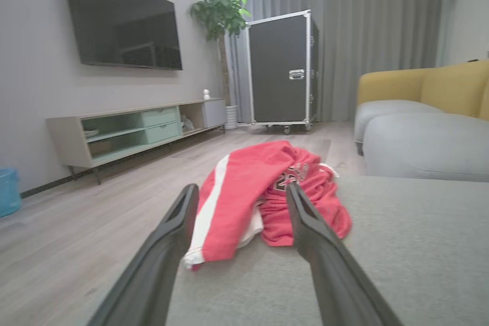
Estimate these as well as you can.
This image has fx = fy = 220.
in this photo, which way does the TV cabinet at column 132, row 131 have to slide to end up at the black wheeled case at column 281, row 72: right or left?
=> right
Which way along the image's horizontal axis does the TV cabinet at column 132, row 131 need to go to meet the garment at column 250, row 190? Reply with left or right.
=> right
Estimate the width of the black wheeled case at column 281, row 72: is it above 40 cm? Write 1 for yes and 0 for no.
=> 1
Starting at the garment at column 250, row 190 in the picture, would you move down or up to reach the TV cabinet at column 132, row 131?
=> up
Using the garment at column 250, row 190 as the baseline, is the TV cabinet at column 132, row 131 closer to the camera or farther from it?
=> farther
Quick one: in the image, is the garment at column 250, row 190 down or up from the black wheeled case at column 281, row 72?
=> down
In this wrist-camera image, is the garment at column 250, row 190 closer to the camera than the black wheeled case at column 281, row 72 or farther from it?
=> closer
